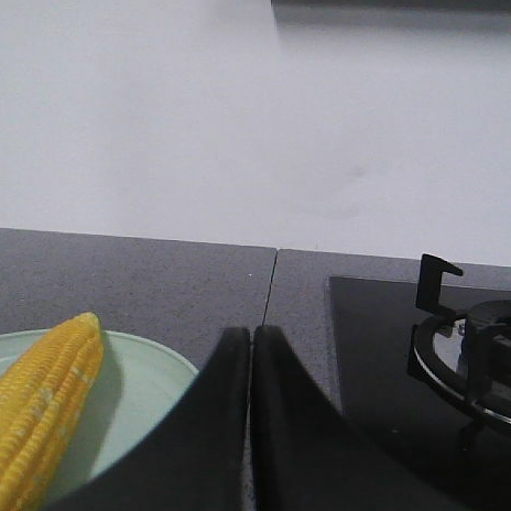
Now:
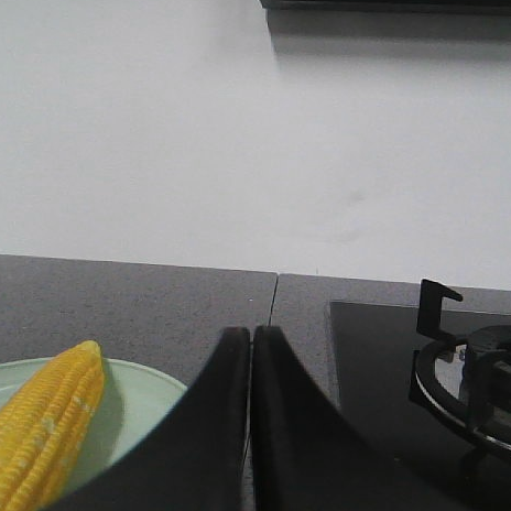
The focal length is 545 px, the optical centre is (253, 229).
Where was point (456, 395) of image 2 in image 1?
[454, 369]
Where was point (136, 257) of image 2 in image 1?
[134, 231]
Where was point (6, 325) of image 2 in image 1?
[4, 297]
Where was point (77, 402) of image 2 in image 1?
[76, 373]
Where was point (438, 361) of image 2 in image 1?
[437, 336]
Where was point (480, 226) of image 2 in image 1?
[482, 201]
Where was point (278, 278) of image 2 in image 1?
[277, 253]
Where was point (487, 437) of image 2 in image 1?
[485, 410]
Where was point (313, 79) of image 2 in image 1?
[315, 50]
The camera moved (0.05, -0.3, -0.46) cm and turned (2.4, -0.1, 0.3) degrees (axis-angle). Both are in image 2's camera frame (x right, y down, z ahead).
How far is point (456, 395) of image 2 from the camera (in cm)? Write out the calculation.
Match in image 1: (454, 369)
Lens distortion: small
Corrected for the turn = (454, 369) rotated by (-2.4, 0.1, -0.3) degrees = (458, 393)
Parallax in x = 458 - 456 = 2 px, too small to triangulate
Estimated depth ≈ 36.8 cm
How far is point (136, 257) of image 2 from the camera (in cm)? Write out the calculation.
Match in image 1: (134, 231)
Lens distortion: small
Corrected for the turn = (134, 231) rotated by (-2.4, 0.1, -0.3) degrees = (135, 254)
Parallax in y = 254 - 257 = -3 px, too small to triangulate
Estimated depth ≈ 68.3 cm
